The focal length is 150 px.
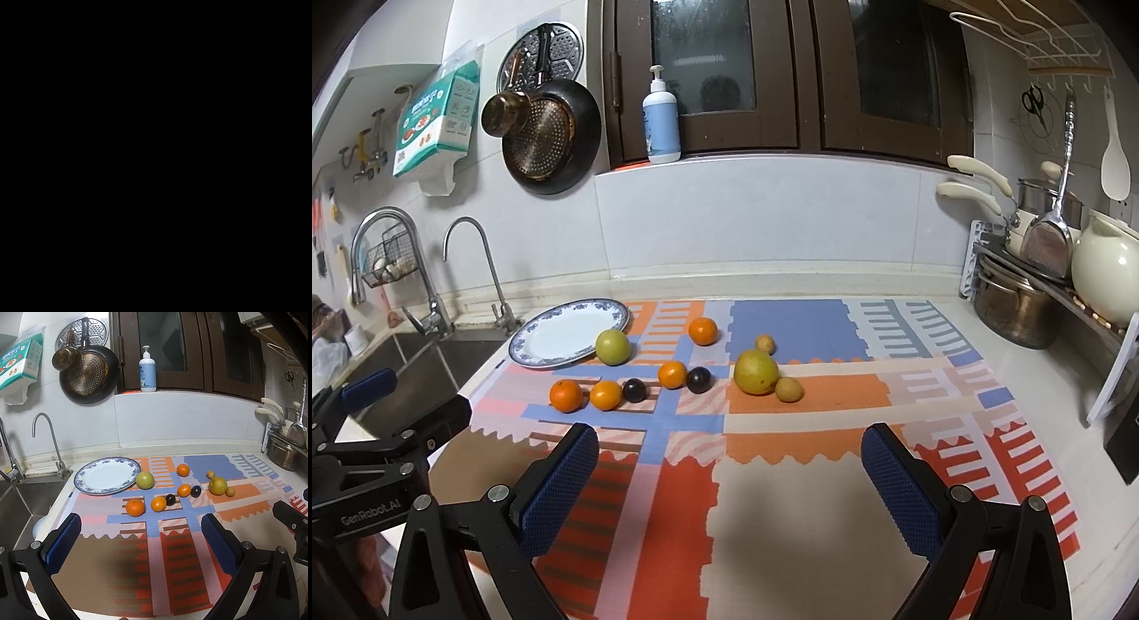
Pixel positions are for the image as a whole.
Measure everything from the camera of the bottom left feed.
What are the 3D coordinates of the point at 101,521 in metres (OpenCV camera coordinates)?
(-0.113, 0.122, 0.287)

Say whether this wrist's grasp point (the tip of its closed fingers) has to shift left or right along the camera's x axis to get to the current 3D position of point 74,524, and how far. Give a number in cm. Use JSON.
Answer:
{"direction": "left", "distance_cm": 4.4}

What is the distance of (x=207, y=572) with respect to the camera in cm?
18.2

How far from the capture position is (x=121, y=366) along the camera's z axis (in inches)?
18.23

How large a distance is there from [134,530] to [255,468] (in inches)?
20.27

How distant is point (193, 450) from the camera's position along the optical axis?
58.5 cm

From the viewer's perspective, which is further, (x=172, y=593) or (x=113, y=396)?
(x=113, y=396)

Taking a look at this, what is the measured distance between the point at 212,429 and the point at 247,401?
23.3 cm

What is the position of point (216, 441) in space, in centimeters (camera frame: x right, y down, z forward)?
(27.4, -10.9, 59.0)

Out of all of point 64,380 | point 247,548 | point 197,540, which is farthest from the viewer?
point 64,380

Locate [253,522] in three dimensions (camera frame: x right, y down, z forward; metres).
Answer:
(0.235, 0.126, 0.262)

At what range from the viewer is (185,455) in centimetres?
56.5

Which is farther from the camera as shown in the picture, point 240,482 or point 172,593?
point 240,482

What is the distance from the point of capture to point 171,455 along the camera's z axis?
577mm

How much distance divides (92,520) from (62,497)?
0.489 feet

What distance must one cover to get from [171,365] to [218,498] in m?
0.525

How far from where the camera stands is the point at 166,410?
0.512 m

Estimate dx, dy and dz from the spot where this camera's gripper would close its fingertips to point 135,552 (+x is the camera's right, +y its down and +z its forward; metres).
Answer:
(-0.019, 0.113, 0.096)

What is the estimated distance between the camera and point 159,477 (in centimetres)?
44.1

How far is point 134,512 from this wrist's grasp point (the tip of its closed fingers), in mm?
177

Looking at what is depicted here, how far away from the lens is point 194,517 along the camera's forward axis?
0.296m

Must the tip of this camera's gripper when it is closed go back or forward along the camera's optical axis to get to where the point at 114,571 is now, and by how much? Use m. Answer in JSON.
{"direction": "forward", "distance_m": 0.060}

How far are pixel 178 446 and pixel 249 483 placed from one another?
0.995 ft

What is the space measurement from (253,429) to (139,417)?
0.549 metres

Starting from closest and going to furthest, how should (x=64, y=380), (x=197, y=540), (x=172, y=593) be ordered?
1. (x=172, y=593)
2. (x=197, y=540)
3. (x=64, y=380)

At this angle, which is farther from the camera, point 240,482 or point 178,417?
point 178,417

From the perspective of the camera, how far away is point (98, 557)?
0.209m
